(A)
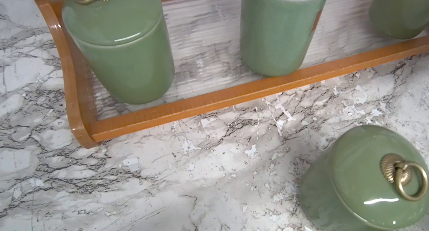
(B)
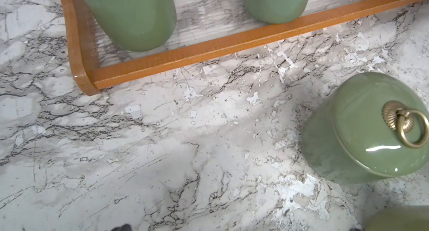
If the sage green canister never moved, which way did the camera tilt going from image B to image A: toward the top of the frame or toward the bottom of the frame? toward the top of the frame
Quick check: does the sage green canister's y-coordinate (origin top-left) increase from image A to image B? no
